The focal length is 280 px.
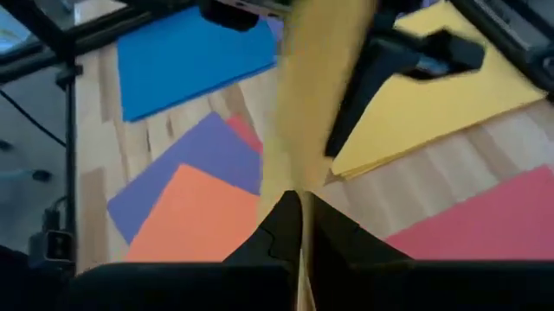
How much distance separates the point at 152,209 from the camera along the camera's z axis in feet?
1.405

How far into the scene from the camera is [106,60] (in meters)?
0.584

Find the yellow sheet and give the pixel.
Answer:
(298, 192)

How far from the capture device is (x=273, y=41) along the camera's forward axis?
52.4 centimetres

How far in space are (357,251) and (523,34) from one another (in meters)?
0.553

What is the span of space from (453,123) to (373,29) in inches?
11.79

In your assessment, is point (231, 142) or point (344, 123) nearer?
point (344, 123)

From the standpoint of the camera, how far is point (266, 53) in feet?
1.688

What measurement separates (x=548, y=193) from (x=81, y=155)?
2.308 ft

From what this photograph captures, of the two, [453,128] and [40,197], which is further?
[40,197]

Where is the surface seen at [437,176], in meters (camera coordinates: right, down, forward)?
(0.221, 0.028, 0.379)

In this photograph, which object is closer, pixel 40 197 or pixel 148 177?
pixel 148 177

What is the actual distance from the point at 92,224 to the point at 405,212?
18.27 inches

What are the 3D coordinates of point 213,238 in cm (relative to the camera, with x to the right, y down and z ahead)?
(-8.7, 11.6, 39.3)

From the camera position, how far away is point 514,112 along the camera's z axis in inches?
15.61

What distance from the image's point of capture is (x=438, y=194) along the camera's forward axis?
0.369 m

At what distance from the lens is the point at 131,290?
3.4 centimetres

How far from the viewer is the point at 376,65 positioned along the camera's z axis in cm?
17.5
